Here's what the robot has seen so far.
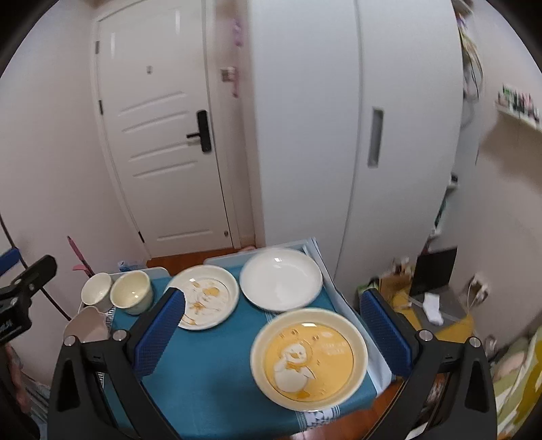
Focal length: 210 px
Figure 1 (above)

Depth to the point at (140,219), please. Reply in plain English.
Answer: As far as I can tell, the point at (140,219) is 132.6 cm from the camera.
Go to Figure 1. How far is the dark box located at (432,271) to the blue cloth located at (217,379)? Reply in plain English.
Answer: distance from the dark box located at (432,271) to the blue cloth located at (217,379) is roughly 84.4 cm
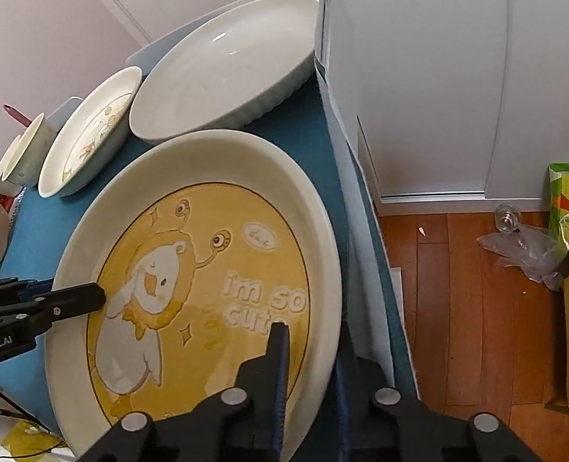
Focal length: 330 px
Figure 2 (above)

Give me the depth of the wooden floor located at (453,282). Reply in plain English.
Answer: The estimated depth of the wooden floor located at (453,282) from the camera is 73.7 cm.
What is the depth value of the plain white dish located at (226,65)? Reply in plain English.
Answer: The photo places the plain white dish located at (226,65) at a depth of 24.9 cm.
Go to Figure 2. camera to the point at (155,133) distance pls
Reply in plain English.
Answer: The scene depth at the point at (155,133) is 22.3 cm.
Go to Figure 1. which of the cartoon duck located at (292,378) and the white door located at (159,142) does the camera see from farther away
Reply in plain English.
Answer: Looking at the cartoon duck located at (292,378) and the white door located at (159,142), the one further back is the white door.
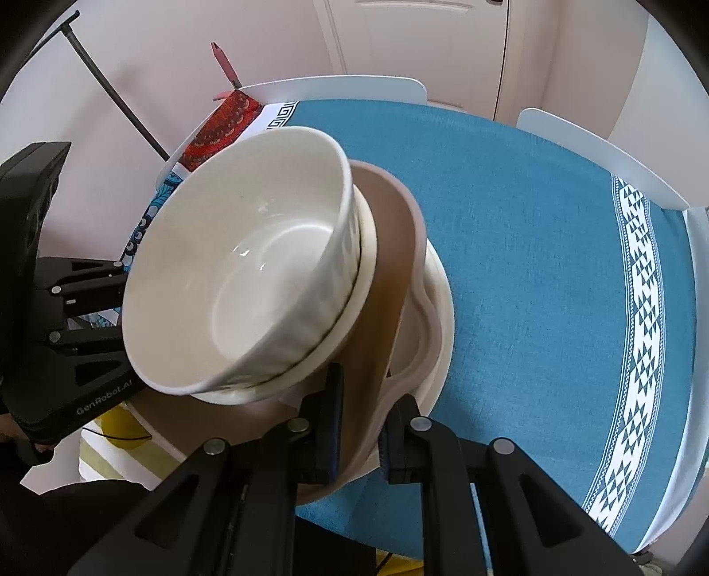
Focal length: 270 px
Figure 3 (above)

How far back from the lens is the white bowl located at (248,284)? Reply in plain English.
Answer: The white bowl located at (248,284) is at a depth of 14.3 cm.
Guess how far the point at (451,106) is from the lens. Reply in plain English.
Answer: The estimated depth of the point at (451,106) from the camera is 96.9 cm.
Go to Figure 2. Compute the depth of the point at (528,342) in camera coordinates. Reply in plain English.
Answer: Relative to the camera, the point at (528,342) sits at a depth of 59.1 cm.
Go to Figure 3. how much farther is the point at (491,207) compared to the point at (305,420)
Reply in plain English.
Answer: The point at (491,207) is farther from the camera than the point at (305,420) by 10.7 cm.
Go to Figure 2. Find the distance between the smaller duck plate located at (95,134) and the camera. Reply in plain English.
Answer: The estimated depth of the smaller duck plate located at (95,134) from the camera is 31.9 cm.
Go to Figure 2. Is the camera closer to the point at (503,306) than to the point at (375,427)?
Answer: No
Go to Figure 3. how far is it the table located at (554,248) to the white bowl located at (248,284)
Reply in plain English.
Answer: The Euclidean distance from the table located at (554,248) to the white bowl located at (248,284) measures 21.7 cm.
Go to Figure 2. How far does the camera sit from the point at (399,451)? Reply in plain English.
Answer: As far as I can tell, the point at (399,451) is 5.6 cm from the camera.
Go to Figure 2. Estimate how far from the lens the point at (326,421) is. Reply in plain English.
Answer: As far as I can tell, the point at (326,421) is 11.5 cm from the camera.
